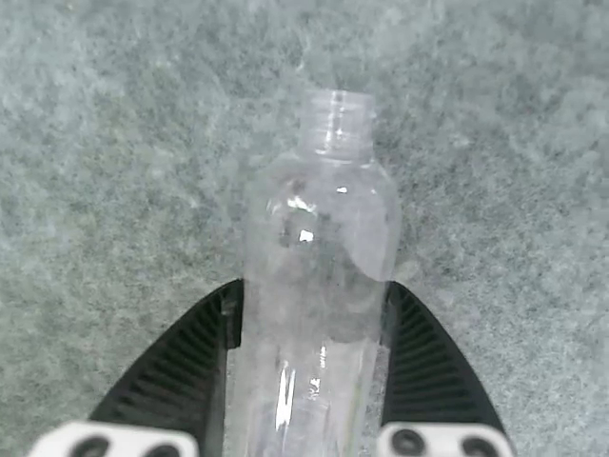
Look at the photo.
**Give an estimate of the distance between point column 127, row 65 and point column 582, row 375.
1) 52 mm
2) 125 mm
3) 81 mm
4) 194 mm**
4)

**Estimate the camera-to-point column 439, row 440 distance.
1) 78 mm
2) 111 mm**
1)

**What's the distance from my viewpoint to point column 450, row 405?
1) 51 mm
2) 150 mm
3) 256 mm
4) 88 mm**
4)

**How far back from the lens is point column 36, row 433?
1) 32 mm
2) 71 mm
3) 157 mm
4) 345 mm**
3)

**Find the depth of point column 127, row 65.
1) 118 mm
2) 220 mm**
1)

